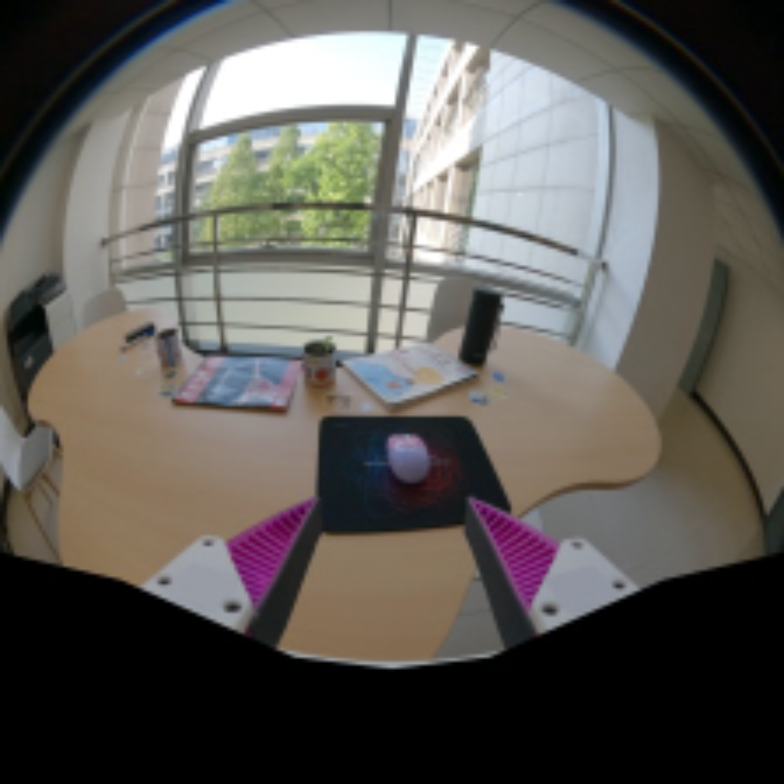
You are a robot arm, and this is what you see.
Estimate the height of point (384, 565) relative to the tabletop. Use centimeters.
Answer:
0.0 cm
